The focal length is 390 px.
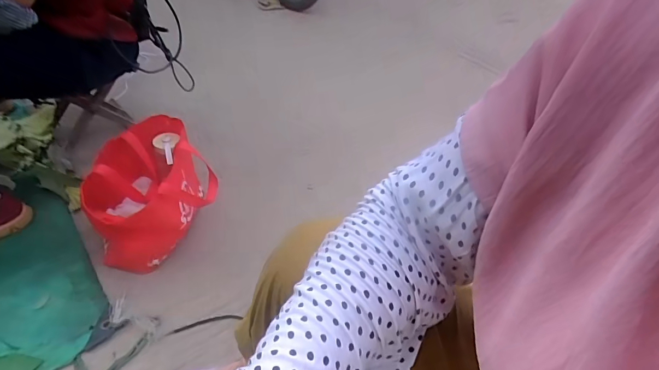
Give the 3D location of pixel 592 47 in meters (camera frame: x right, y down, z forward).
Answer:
(0.135, -0.071, 0.198)

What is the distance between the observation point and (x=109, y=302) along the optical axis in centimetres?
81.6

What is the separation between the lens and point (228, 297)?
0.842m

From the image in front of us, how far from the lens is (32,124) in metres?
1.277

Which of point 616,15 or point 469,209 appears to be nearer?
point 616,15

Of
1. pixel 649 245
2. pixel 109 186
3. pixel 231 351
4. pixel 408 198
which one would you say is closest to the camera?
pixel 649 245

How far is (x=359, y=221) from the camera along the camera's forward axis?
0.326 m

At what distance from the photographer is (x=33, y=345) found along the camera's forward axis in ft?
2.446

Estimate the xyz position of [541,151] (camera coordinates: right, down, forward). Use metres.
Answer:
(0.122, -0.019, 0.221)

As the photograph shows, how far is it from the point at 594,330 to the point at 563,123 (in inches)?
4.36

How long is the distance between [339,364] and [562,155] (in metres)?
0.196

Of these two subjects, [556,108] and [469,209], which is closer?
[556,108]

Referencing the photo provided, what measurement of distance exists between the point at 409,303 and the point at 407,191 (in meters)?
0.088

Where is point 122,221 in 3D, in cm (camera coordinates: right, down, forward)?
(-42.9, 7.5, 79.9)

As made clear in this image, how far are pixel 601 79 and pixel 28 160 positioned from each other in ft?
4.621

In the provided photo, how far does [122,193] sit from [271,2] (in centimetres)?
162.2

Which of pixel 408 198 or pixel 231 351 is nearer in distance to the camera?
pixel 408 198

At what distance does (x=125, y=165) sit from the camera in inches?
37.01

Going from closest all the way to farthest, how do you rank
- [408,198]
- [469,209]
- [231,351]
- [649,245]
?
[649,245]
[469,209]
[408,198]
[231,351]

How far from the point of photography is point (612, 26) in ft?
0.640

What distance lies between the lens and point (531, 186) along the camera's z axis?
0.232m

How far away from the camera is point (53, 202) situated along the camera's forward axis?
3.409 feet

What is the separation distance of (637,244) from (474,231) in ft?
0.345
